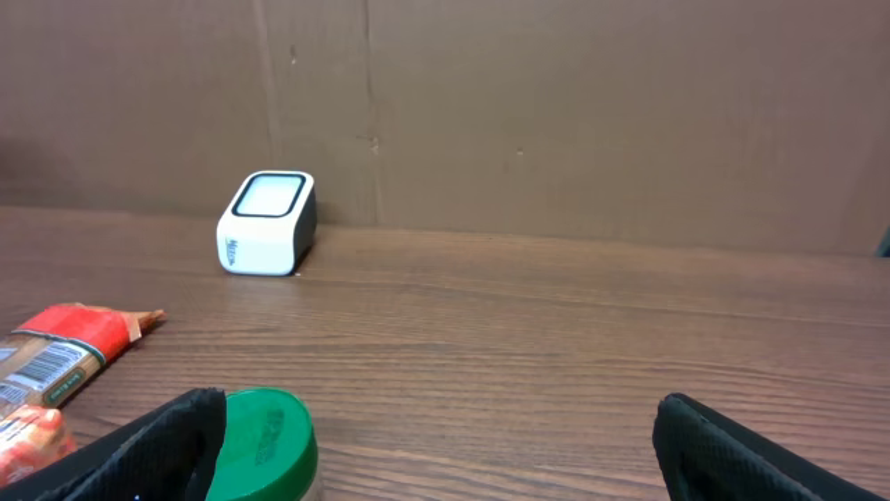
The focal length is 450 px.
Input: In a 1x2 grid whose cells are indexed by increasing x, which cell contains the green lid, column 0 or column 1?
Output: column 0
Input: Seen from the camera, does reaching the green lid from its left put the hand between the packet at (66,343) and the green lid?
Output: yes
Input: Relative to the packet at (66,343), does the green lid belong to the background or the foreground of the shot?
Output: the foreground
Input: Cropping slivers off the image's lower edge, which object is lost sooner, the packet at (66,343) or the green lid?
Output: the green lid
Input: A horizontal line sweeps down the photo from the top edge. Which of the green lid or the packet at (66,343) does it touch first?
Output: the packet
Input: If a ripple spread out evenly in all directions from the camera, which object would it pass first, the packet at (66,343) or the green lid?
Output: the green lid
